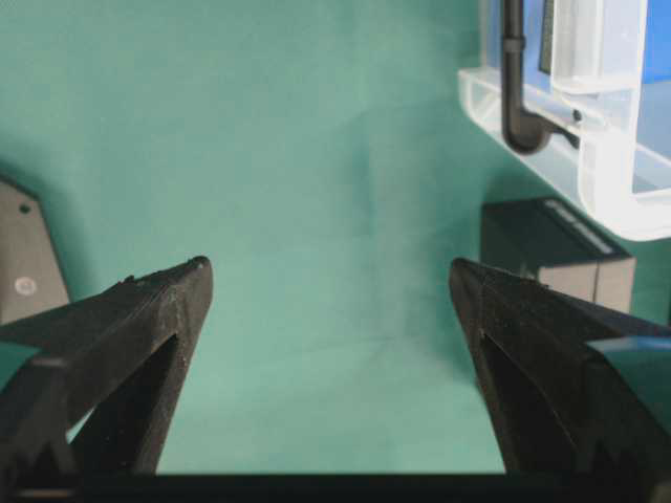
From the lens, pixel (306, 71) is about 360 mm away.
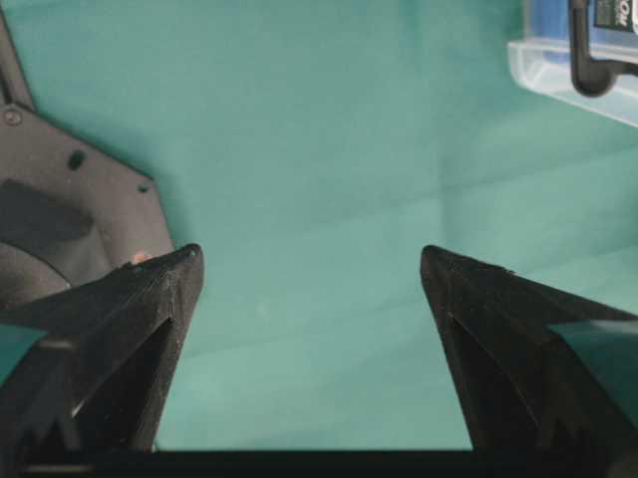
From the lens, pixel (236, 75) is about 380 mm away.
